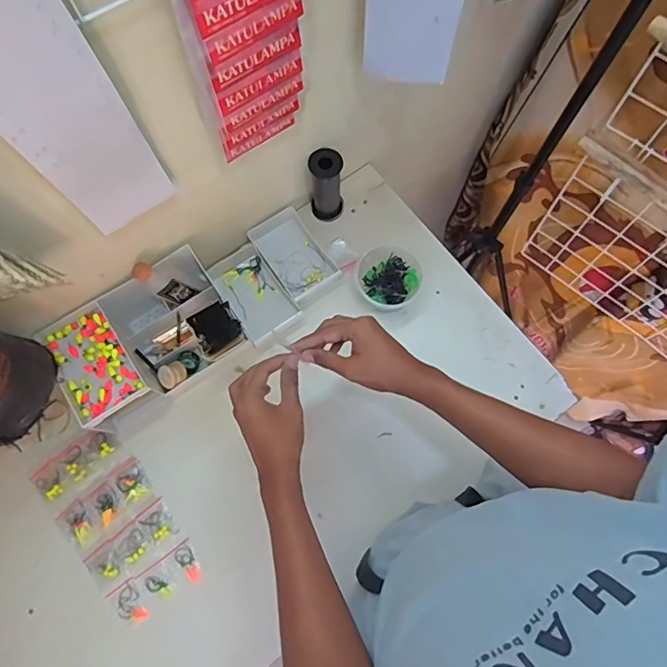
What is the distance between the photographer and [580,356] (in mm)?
1157

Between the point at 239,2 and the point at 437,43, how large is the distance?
24.0 cm

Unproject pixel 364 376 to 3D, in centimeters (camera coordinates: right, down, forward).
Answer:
(3.2, 4.5, 51.3)

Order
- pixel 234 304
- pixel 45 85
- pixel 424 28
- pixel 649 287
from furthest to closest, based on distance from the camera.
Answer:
pixel 649 287, pixel 234 304, pixel 424 28, pixel 45 85

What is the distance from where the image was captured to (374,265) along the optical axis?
734 millimetres

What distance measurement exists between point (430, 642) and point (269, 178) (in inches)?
23.79

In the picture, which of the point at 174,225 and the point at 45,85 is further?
the point at 174,225

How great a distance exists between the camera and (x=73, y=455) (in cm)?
67.5

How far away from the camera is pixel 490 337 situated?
2.382 feet

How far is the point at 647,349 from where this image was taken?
3.318 ft

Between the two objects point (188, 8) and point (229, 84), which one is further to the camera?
point (229, 84)

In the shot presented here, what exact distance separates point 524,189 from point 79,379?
78.0 cm

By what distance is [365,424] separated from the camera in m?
0.691

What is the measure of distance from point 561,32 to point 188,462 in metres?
0.839

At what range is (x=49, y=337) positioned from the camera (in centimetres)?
64.3

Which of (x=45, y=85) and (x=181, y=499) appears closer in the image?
(x=45, y=85)

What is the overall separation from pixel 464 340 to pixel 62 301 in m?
0.547

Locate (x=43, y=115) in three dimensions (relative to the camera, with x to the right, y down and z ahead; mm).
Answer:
(-224, -168, 376)

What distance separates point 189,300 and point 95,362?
0.477 feet

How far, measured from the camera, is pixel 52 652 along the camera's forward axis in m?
0.618

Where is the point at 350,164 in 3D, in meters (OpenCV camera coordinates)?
(0.026, -0.267, 0.767)

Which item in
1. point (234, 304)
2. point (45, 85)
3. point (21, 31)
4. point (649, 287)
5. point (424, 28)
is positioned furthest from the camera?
point (649, 287)

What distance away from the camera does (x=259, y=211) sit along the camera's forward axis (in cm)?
74.9
